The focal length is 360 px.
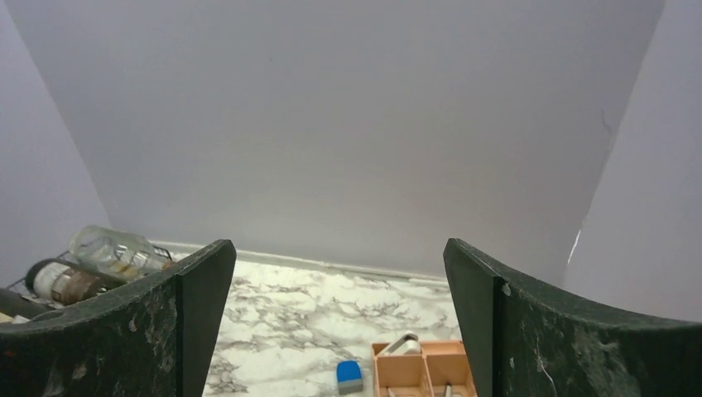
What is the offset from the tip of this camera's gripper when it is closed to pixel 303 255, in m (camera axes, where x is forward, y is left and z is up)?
(0.791, 0.124, -0.126)

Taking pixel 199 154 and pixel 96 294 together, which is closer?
pixel 96 294

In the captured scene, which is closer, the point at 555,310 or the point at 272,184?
the point at 555,310

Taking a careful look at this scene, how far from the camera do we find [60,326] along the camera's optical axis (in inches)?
2.49

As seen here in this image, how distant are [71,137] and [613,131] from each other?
1192 millimetres

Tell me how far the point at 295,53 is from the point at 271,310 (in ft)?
1.75

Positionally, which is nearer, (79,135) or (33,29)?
(33,29)

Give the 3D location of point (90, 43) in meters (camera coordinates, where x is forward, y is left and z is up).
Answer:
(0.742, 0.549, 0.329)

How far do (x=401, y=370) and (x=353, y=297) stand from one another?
0.24m

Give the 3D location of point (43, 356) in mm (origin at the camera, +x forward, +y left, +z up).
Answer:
(57, 50, -25)

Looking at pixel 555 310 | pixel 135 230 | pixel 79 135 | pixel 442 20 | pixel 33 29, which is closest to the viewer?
pixel 555 310

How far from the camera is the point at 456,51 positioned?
0.61m

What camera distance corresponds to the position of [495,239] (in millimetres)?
794

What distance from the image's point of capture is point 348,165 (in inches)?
30.32

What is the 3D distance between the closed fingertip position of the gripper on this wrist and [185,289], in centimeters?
6.3

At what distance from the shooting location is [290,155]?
786 millimetres

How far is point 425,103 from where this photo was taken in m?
0.67

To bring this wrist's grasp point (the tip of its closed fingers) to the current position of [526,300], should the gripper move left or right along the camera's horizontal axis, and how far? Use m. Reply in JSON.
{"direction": "right", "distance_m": 0.045}

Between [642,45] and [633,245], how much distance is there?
1.033 feet

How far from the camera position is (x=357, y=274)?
88.4 centimetres

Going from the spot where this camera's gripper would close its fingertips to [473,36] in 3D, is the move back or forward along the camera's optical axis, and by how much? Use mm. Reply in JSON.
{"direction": "forward", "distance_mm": 444}

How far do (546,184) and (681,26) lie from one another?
0.31 meters

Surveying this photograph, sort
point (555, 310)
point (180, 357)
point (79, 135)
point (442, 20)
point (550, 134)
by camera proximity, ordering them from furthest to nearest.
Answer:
point (79, 135), point (550, 134), point (442, 20), point (180, 357), point (555, 310)

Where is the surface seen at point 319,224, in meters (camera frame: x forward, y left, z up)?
(0.872, 0.080, -0.058)

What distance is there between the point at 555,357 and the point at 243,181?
839 millimetres

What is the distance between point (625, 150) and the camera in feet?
1.99

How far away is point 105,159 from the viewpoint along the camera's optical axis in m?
0.91
